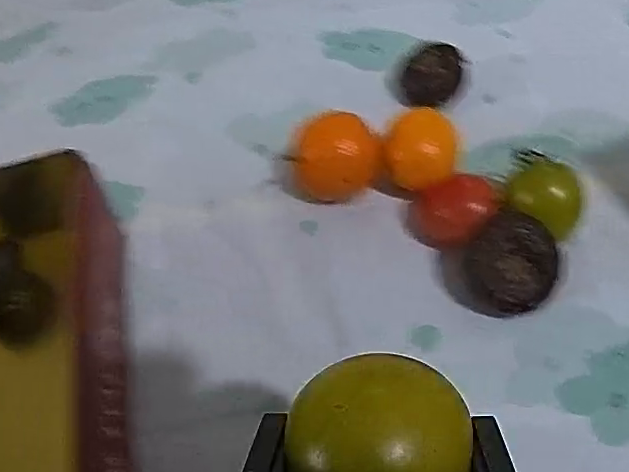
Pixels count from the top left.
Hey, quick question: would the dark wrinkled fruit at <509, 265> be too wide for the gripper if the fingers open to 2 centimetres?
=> yep
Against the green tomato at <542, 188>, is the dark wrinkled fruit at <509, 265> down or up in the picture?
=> down
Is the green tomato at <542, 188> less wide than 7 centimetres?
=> yep
